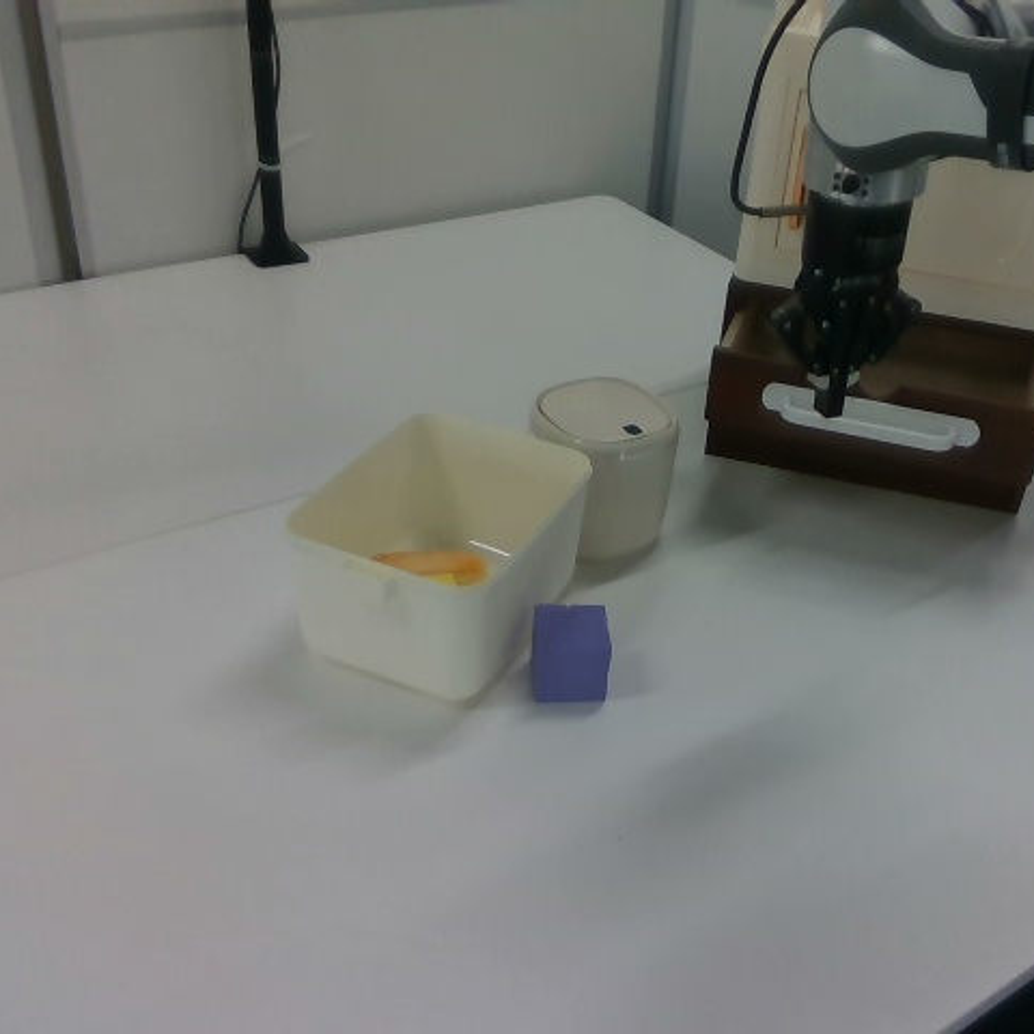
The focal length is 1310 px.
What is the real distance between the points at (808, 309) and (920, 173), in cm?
12.4
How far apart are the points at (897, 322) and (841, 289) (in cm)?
6.2
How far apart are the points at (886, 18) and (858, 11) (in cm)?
2.1
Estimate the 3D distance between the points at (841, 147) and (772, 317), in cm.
20.0
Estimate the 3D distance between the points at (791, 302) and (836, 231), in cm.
6.5
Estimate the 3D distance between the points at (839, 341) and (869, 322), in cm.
2.7
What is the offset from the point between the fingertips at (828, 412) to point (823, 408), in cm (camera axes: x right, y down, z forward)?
-0.5, -0.2, -1.3
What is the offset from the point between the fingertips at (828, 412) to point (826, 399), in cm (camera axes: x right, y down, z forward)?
-0.4, -0.9, -1.7
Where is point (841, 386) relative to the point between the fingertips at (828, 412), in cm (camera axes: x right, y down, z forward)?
0.7, -1.8, -2.3
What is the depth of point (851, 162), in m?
0.79
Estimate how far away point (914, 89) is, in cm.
72.2
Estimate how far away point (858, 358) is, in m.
1.00
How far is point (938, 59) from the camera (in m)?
0.71
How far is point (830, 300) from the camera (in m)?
0.96
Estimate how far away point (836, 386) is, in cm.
100.4
